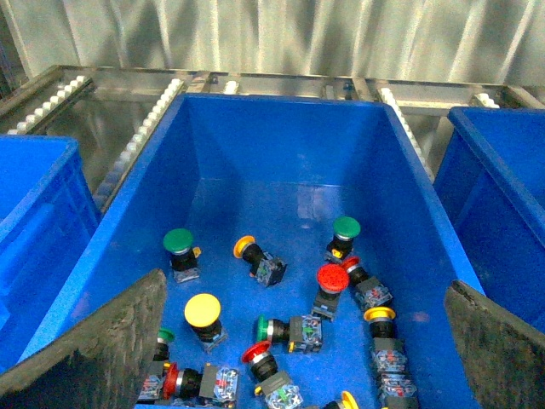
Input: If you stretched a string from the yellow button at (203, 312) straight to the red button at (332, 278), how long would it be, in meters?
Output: Somewhere around 0.151 m.
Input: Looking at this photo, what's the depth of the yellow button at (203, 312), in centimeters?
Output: Its depth is about 36.2 cm.
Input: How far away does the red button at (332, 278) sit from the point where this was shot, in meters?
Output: I'd say 0.398 m.
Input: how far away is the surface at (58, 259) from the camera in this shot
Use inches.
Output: Depth: 15.2 in.
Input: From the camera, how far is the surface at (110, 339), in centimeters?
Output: Roughly 7.3 cm.
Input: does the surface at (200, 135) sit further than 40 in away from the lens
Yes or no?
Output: No.
